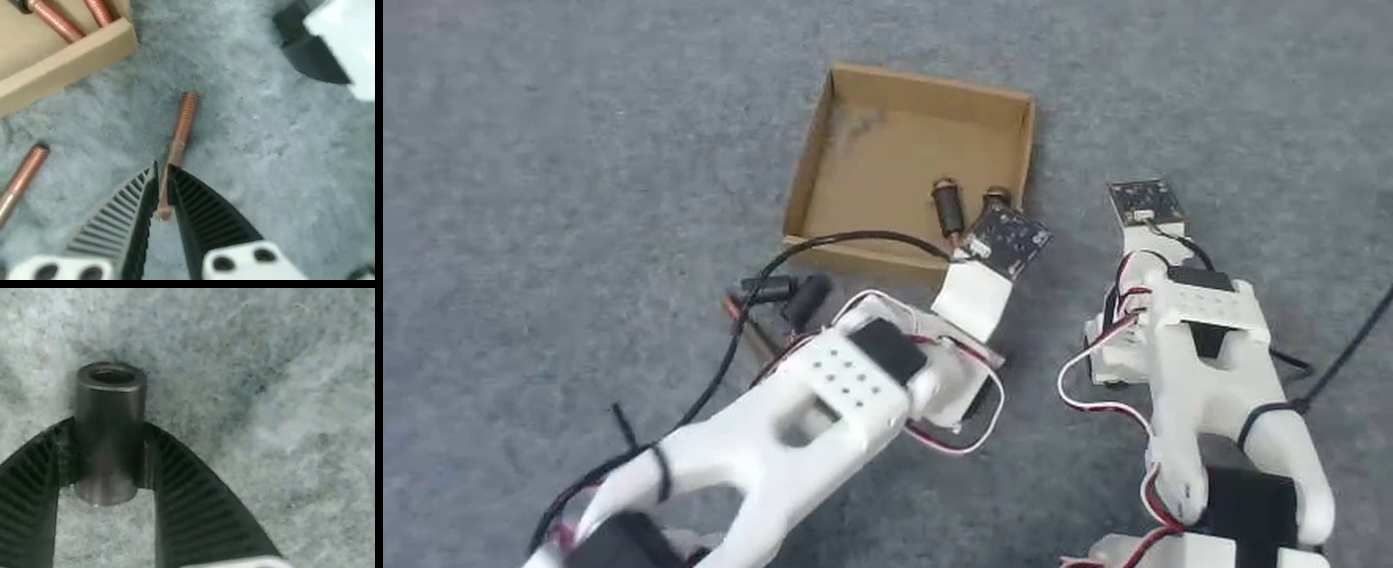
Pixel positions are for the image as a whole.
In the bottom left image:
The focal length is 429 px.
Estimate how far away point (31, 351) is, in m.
0.12
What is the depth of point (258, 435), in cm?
12.2
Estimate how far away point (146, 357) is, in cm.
11.5
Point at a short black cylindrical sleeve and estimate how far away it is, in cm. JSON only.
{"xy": [110, 399], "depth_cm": 10.2}
